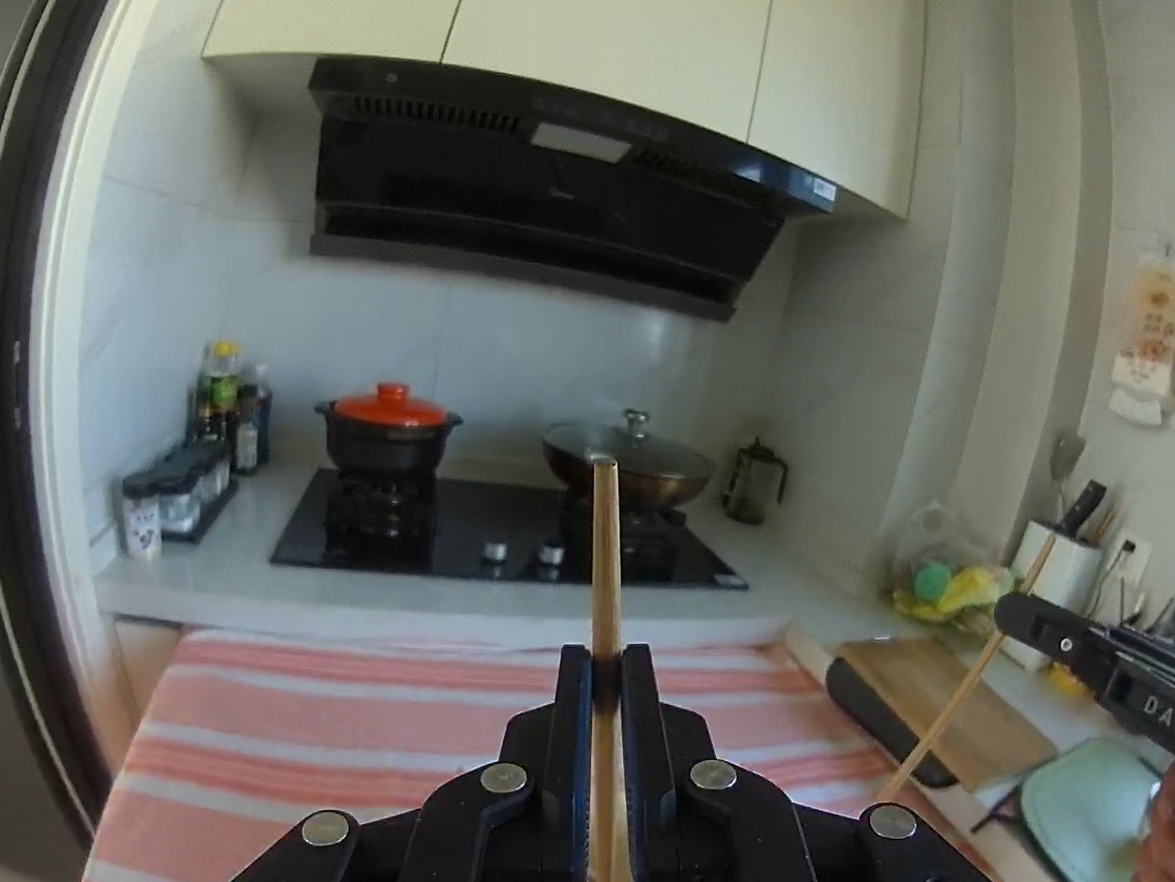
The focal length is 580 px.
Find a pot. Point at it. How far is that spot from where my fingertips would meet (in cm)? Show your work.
Where the fingertips would meet: at (598, 665), depth ≈ 13.1 cm
Pot: at (663, 475), depth ≈ 93.1 cm
Ahead = object depth - fingertip depth = 93.1 - 13.1 = 80.0 cm
Right of the fingertips ≈ 10.4 cm
Down from the fingertips ≈ -9.8 cm
Total distance = √(ahead² + right² + down²) = √(80.0² + 10.4² + (-9.8)²) = 81.3 cm
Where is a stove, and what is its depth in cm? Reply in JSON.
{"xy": [404, 526], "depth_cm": 89.3}
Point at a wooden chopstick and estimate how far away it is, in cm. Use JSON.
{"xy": [606, 475], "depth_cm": 15.2}
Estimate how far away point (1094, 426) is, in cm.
83.1
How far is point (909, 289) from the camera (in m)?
0.926
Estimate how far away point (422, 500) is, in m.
0.940
